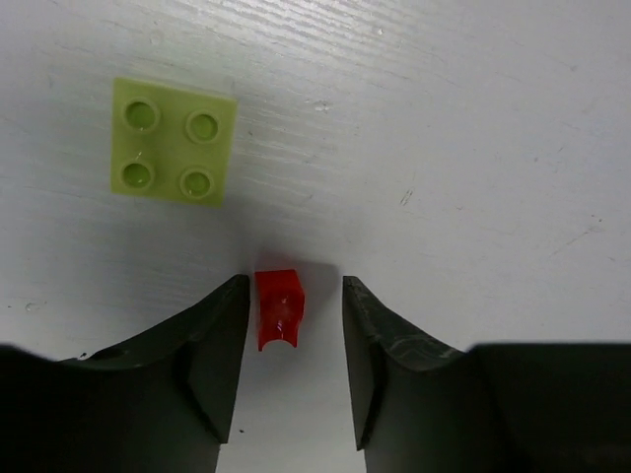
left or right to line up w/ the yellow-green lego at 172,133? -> left
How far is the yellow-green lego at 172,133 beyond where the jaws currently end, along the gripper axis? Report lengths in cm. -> 0.7 cm
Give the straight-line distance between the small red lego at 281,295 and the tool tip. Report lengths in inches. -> 0.3 in
